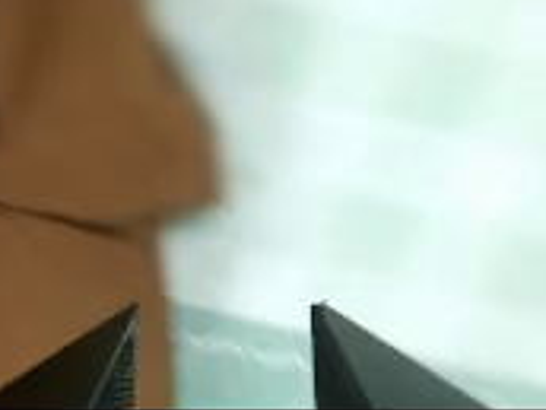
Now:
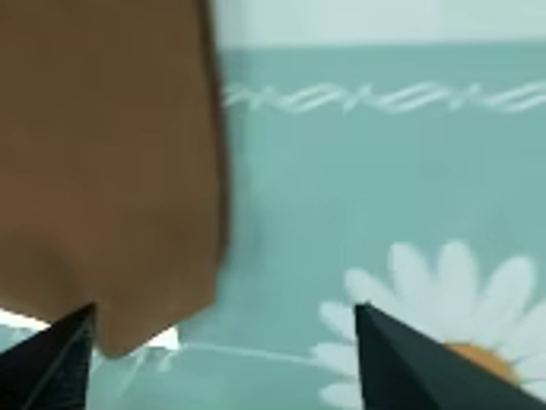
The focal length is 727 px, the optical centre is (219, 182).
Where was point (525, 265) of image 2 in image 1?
out of view
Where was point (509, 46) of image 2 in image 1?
[505, 374]
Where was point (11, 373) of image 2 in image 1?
on the gripper
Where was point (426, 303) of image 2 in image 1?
out of view
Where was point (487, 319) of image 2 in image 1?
out of view
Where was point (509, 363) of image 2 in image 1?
out of view
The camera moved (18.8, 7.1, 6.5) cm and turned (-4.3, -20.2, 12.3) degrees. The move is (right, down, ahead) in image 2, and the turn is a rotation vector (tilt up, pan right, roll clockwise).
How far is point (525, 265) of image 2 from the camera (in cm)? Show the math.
Same point in image 1: out of view, so can't triangulate
Depth by eye ≈ 26.9 cm
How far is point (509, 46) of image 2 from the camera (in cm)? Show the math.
Same point in image 1: (505, 374)
Lens distortion: small
Corrected for the turn = (505, 374) rotated by (4.3, 20.2, -12.3) degrees = (897, 245)
Shift in x = 897 − 509 = 388 px
Pixels from centre = 897 − 219 = 678 px
Depth = (focal length × move right − pixels from centre × move ahead) / shift = (727 × 18.8 − 678 × 6.5) / 388 = (13667.6 − 4407) / 388 = 9260.6 / 388 = 23.9 cm
